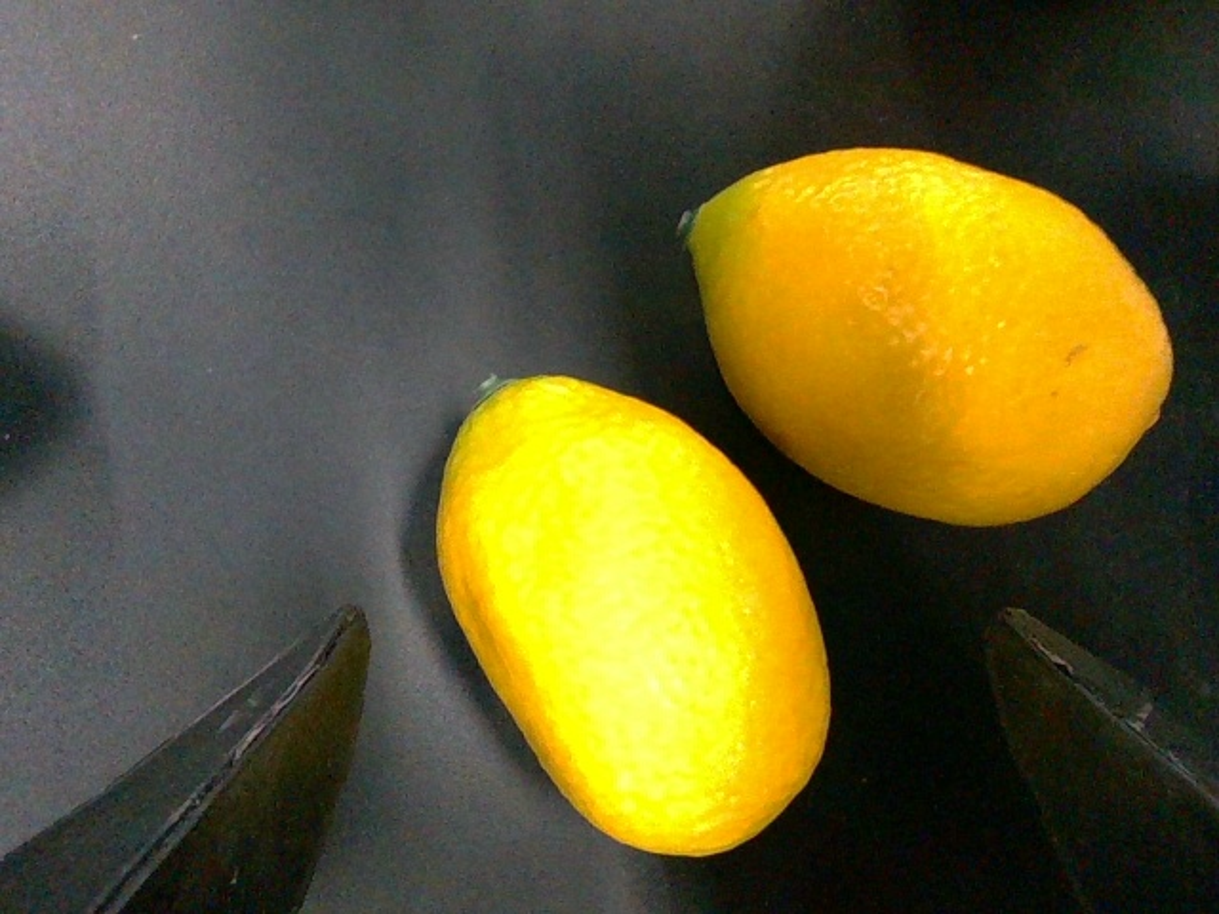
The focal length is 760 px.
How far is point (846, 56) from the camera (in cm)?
21.5
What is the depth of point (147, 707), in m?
0.136
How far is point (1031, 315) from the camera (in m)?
0.115
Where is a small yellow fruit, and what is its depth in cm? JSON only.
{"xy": [623, 581], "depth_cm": 10.6}
